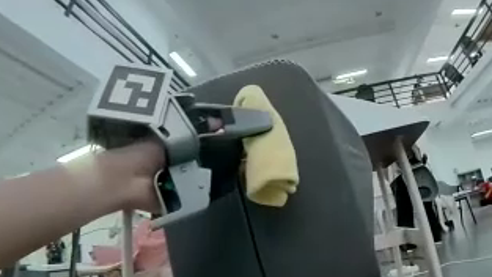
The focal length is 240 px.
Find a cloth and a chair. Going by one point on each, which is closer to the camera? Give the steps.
Cloth: at (266, 159), depth ≈ 27.9 cm
Chair: at (305, 183), depth ≈ 37.1 cm
Compare the depths: 27.9 < 37.1
Answer: cloth
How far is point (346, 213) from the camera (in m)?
0.363
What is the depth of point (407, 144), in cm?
73.6
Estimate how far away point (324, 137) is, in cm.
37.3
